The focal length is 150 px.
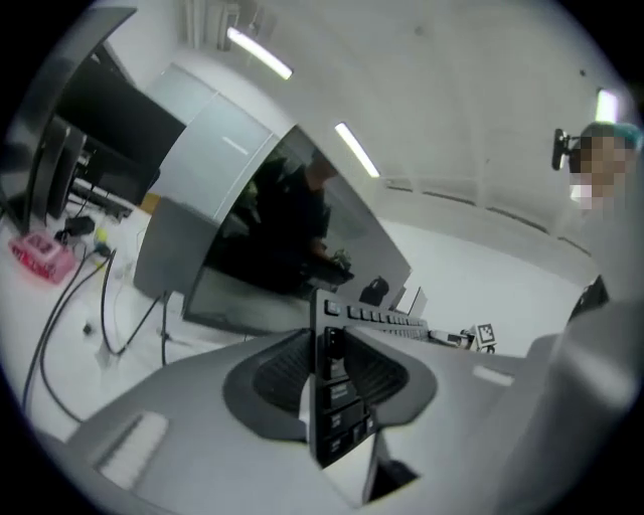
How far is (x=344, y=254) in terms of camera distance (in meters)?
0.341

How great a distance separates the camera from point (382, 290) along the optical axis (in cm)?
49.1

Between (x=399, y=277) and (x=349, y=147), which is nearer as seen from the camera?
(x=399, y=277)

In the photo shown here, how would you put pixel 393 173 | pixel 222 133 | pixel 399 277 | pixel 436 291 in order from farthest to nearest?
pixel 393 173, pixel 436 291, pixel 222 133, pixel 399 277

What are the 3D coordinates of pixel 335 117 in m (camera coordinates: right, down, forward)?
(0.233, -2.779, 2.397)

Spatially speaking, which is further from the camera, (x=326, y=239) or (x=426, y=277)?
(x=426, y=277)

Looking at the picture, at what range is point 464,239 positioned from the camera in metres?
2.137

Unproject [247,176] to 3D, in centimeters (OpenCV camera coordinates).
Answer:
(-121.4, -125.9, 208.9)

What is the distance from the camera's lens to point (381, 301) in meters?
0.517

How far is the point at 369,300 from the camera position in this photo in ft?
1.543

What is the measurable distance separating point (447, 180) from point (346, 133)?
7.147 ft

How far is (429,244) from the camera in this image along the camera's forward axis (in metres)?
2.531

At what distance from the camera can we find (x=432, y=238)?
99.74 inches

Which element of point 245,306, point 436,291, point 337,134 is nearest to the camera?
point 245,306

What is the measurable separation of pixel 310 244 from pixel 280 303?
13.7cm

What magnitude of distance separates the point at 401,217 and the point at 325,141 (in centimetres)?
226.9

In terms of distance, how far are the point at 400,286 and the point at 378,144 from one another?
3316 mm

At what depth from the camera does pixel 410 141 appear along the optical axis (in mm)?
2120

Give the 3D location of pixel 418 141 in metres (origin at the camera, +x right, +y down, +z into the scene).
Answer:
(1.640, -2.003, 2.014)

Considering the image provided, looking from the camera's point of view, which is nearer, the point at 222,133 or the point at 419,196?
the point at 222,133

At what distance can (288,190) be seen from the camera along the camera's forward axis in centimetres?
23.0

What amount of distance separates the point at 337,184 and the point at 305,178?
0.213 feet

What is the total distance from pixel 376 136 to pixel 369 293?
3328 mm
